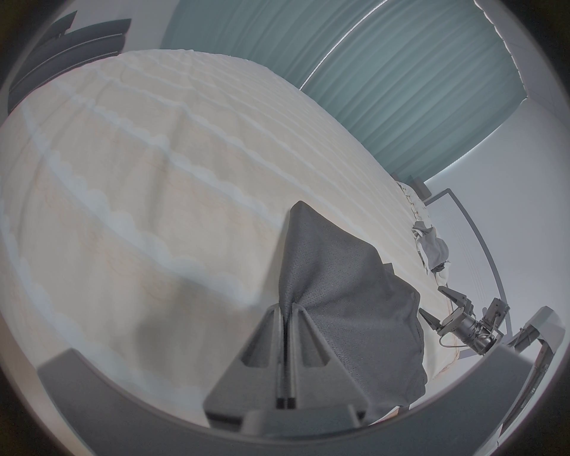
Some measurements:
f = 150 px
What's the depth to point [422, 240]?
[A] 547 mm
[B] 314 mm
[A] 547 mm

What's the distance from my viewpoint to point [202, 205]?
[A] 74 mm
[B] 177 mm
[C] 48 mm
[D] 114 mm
[D] 114 mm

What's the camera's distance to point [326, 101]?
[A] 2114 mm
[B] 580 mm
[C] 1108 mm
[C] 1108 mm

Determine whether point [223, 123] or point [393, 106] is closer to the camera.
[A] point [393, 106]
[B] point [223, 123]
[B] point [223, 123]

